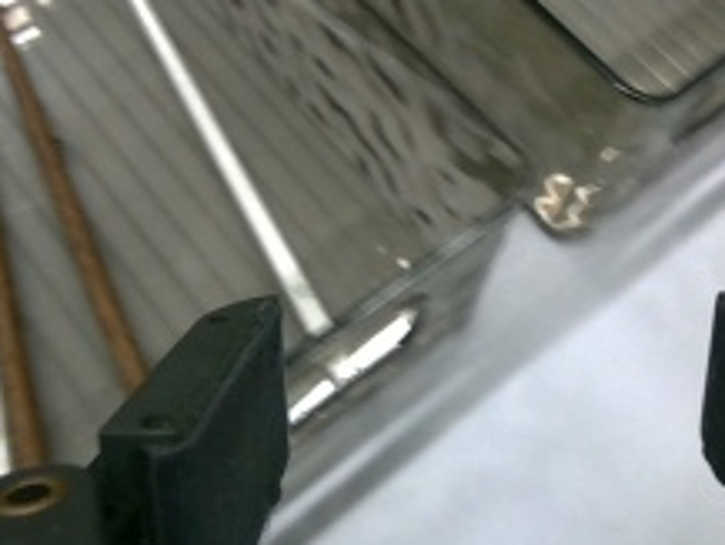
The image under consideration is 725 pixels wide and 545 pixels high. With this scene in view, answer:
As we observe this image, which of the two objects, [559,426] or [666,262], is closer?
[559,426]

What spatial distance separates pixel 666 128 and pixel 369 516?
0.136 meters

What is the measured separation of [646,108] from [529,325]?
82mm

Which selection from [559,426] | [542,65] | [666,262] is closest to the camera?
[542,65]

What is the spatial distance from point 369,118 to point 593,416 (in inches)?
4.44

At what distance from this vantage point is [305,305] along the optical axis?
22.5 cm

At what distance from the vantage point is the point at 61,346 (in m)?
0.221

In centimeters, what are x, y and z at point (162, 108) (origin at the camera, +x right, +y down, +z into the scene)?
(-6.7, -5.6, 25.7)

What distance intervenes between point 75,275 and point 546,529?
160 millimetres

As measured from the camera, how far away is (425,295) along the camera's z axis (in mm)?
168

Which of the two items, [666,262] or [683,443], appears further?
[666,262]

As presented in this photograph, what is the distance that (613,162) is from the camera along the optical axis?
0.194 meters

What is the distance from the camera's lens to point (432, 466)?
0.209 meters

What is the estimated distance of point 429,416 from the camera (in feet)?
0.705

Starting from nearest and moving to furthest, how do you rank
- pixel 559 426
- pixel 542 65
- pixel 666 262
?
1. pixel 542 65
2. pixel 559 426
3. pixel 666 262

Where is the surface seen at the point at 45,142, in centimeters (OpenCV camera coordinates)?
(-10.1, -4.2, 24.7)

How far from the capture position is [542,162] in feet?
0.712

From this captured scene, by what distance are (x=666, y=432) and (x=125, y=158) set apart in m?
0.194

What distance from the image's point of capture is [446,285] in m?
0.174

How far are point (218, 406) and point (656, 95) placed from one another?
0.140 metres

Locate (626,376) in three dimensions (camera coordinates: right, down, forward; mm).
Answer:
(83, 33, 221)

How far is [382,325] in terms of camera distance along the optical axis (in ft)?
0.527
